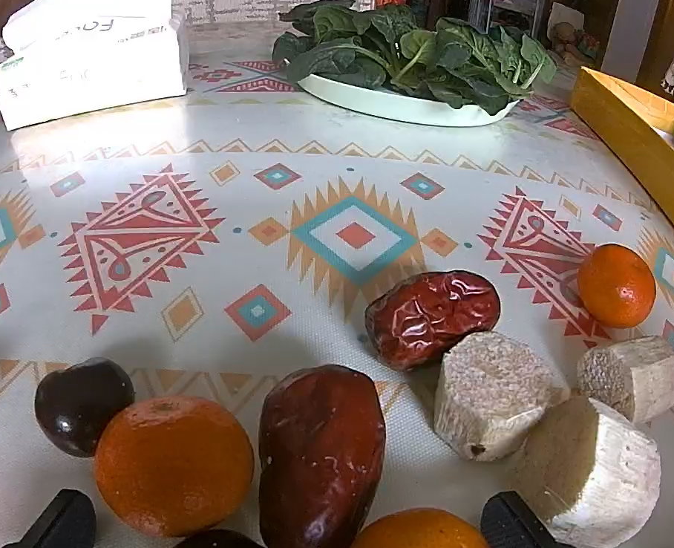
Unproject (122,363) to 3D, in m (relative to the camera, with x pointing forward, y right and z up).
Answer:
(0.133, -0.069, -0.027)

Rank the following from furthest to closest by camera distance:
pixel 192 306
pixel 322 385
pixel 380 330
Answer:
1. pixel 192 306
2. pixel 380 330
3. pixel 322 385

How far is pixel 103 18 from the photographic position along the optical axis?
262mm

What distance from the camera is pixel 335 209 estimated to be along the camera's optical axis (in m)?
0.201

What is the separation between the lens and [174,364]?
135mm

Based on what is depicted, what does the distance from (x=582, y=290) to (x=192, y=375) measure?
0.147 m

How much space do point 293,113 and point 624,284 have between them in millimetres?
211

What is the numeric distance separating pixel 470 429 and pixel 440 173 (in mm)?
160

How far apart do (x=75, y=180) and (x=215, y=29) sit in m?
0.347

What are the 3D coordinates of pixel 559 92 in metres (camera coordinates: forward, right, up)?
(0.408, 0.229, 0.196)

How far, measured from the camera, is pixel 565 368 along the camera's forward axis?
148 mm

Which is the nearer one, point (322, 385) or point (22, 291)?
point (322, 385)

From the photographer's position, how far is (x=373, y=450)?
3.77 inches

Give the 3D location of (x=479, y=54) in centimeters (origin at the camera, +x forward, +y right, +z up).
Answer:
(26.8, 9.5, 14.8)

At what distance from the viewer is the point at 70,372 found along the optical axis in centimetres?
10.2

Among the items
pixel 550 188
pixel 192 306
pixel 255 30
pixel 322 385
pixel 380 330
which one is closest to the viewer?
pixel 322 385

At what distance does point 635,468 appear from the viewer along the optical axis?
0.084 m

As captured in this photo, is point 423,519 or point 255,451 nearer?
point 423,519

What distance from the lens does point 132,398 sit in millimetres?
111

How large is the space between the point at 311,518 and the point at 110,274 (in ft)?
0.409

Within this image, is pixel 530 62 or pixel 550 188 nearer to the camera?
pixel 550 188

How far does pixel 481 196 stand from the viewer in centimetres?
22.4
